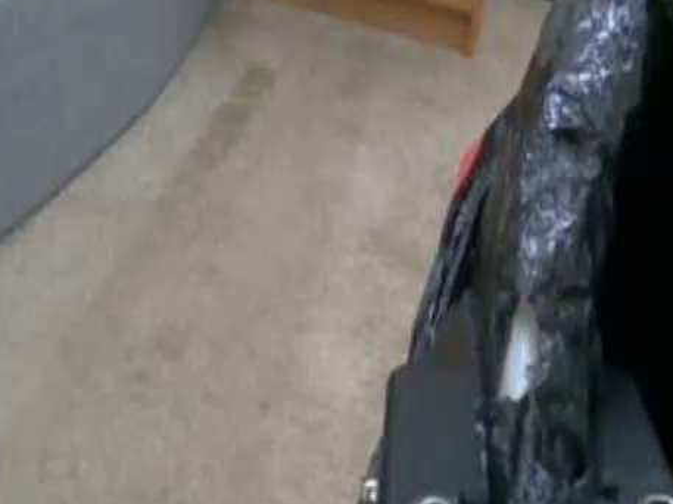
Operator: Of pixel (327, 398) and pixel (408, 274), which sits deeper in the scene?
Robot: pixel (408, 274)
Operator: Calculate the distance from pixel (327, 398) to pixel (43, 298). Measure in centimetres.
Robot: ~26.3 centimetres
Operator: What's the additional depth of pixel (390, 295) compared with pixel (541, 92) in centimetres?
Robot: ~61.6 centimetres
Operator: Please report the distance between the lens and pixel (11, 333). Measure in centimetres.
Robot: ~64.5 centimetres
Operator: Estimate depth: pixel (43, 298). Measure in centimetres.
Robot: ~67.8 centimetres
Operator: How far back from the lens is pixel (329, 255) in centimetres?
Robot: ~77.0 centimetres
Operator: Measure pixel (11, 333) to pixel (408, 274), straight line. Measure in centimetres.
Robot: ~37.1 centimetres
